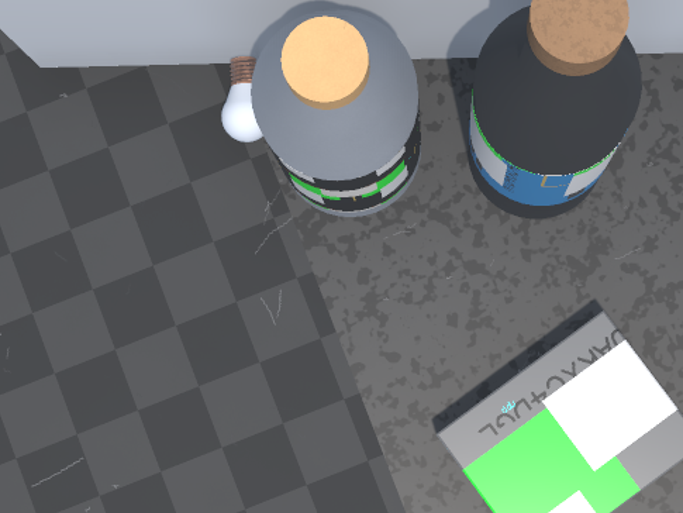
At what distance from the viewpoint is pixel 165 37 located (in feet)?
2.28

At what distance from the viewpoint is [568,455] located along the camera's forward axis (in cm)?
68.6

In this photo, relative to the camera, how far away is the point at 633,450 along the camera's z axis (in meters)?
0.69

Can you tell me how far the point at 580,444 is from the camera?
0.69 meters

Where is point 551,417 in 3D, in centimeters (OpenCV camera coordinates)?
(8.7, 6.7, 68.9)

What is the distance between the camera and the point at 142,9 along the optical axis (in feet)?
2.14

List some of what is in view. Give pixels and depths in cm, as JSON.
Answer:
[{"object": "bulb", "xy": [240, 102], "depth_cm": 71.9}]

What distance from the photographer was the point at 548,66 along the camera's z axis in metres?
0.52

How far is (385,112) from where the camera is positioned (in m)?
0.60

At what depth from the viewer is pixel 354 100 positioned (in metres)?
0.59
